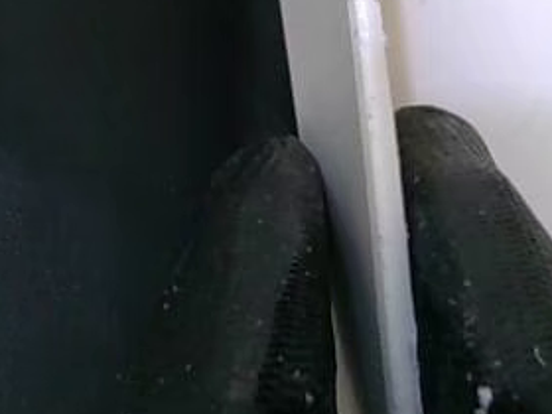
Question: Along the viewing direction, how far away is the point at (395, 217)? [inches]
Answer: 2.8 inches.

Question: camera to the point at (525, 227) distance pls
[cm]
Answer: 6.8 centimeters.

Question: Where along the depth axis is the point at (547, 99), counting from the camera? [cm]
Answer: 14.2 centimeters.

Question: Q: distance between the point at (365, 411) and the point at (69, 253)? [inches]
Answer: 4.9 inches.

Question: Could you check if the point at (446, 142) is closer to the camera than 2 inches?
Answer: No.

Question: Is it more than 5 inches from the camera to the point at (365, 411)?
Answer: No.

